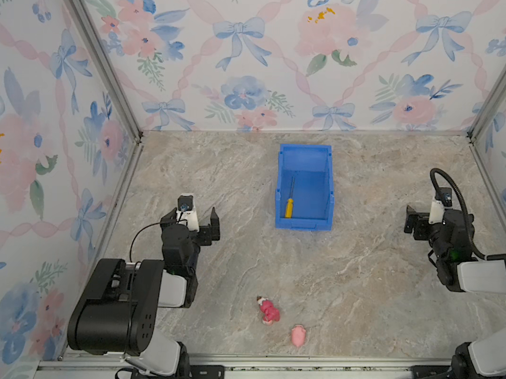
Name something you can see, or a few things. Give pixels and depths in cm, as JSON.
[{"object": "pink red toy figure", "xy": [270, 314], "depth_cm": 81.9}, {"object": "small pink toy", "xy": [299, 334], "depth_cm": 80.5}]
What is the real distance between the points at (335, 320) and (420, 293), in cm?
22.9
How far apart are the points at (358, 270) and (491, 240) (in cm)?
38.3
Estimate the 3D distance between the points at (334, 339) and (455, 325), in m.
0.289
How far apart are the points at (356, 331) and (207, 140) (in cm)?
74.9
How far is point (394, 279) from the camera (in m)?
0.902
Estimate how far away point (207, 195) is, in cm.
107.0
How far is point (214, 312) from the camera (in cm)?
85.4
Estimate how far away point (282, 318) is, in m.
0.847
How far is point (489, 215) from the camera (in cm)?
102.4
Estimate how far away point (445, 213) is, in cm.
76.2
